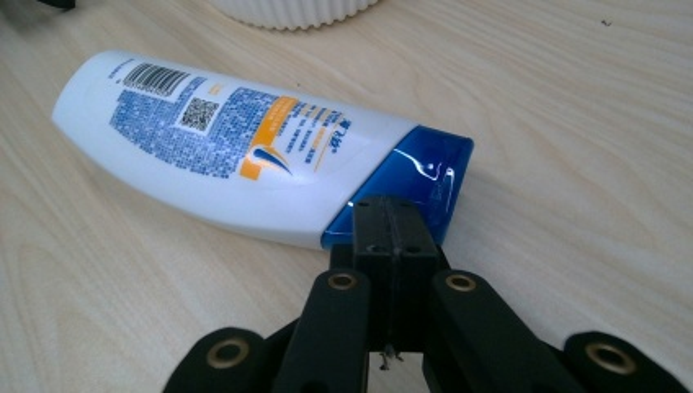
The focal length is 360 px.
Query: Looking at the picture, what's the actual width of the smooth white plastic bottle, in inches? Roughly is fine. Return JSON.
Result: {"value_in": 2}
